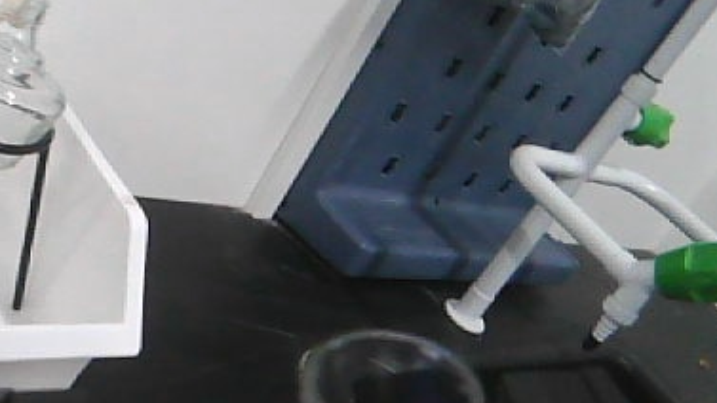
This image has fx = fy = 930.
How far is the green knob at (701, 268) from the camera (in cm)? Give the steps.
True size: about 4.0 cm
Edge pixels: (701, 242), (701, 301)
Apparent size = 301 - 242 = 59 px
Distance from the camera = focal length * true size / apparent size = 930 * 4.0 / 59 = 63.1 cm
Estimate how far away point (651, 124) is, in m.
0.835
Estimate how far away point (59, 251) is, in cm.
56.0
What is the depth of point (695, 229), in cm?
88.5
